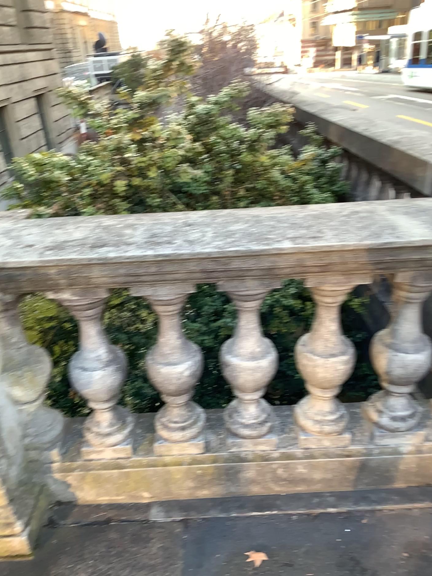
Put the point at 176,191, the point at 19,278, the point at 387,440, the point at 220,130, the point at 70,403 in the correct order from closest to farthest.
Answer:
the point at 19,278, the point at 387,440, the point at 70,403, the point at 176,191, the point at 220,130

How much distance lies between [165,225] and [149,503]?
1.10 m

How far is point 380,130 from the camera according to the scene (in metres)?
2.99

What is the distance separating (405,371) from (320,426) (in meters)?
0.37

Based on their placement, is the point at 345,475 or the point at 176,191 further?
the point at 176,191

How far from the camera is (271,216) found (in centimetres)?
149

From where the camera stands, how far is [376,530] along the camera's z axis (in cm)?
173

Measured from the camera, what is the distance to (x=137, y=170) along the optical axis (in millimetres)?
2208

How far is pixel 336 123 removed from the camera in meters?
3.53

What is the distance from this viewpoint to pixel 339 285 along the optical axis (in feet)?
4.97

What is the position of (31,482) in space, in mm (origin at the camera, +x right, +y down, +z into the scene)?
(-663, 696, 1762)

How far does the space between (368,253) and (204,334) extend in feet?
4.56

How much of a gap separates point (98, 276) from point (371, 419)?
1.13 metres

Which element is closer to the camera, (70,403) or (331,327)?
(331,327)

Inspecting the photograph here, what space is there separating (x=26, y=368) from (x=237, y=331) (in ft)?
2.42

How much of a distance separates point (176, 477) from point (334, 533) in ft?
1.95

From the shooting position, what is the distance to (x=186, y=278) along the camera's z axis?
1.47 m

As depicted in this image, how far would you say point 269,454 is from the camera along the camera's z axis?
71.7 inches

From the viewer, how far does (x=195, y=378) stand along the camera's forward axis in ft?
5.73

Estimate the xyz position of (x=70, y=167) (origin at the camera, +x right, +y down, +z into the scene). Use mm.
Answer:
(-652, -540, 2191)

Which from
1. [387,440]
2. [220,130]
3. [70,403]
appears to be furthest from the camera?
[220,130]

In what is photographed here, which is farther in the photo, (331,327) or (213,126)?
(213,126)

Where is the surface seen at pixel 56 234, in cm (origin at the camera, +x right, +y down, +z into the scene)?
(-47, -16, 146)
